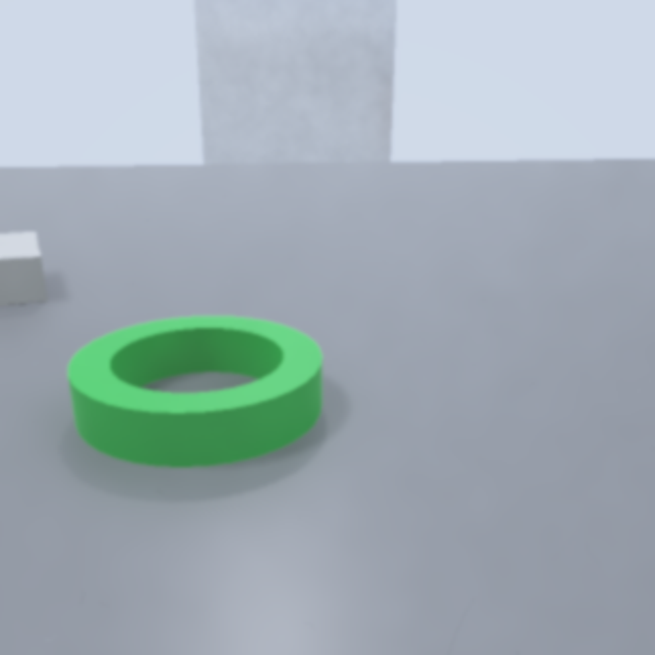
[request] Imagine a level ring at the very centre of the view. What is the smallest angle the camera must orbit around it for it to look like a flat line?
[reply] ~20°
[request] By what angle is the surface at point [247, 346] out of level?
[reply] ~90°
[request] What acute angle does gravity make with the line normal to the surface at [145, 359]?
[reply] ~90°
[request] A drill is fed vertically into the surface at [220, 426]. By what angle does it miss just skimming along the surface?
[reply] ~0°
